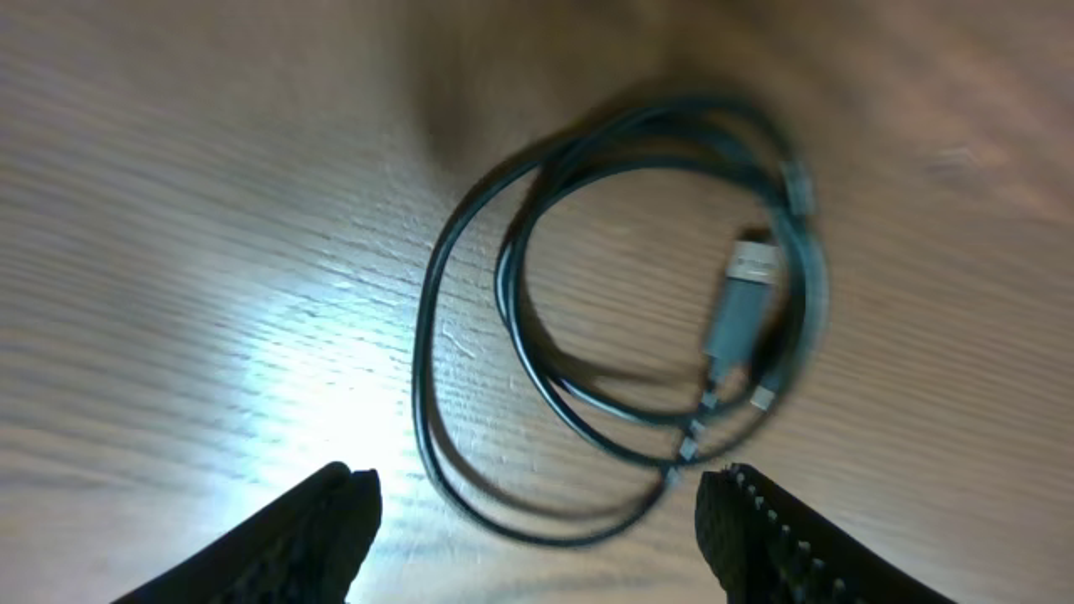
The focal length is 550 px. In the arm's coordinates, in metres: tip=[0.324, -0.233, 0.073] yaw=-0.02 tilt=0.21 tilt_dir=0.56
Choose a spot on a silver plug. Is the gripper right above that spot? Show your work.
Silver plug: pixel (735, 328)
Spot straight below the gripper: (492, 325)
Gap right in the image ~ 0.077 m
Gap up in the image ~ -0.002 m
Image right, in the arm's axes = (cos(yaw), sin(yaw)) = (cos(-0.02), sin(-0.02)) = (1.000, -0.020)
Image up, in the arm's axes = (-sin(yaw), cos(yaw)) = (0.020, 1.000)
Move = gap right * image right + gap up * image up = 0.077 * (1.000, -0.020) + (-0.002) * (0.020, 1.000) = (0.077, -0.004) m
Target = tip + move = (0.324, -0.233) + (0.077, -0.004) = (0.401, -0.237) m
Length of the move = sqrt(0.077**2 + (-0.004)**2) = 0.077 m
Lined up (within 0.02 m)? 0.077 >= 0.02, so no
